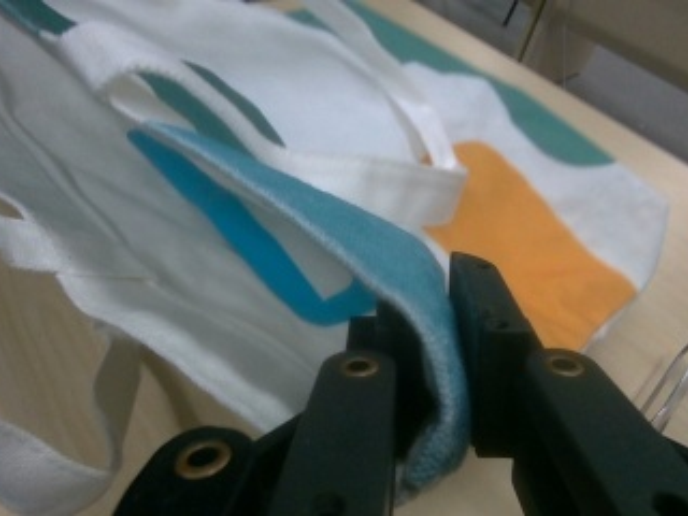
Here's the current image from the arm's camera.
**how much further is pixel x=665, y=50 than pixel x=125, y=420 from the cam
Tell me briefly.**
My estimate is 118.0 centimeters.

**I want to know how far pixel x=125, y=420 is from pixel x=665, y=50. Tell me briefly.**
It's about 179.4 centimeters.

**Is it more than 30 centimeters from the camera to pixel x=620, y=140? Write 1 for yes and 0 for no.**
1

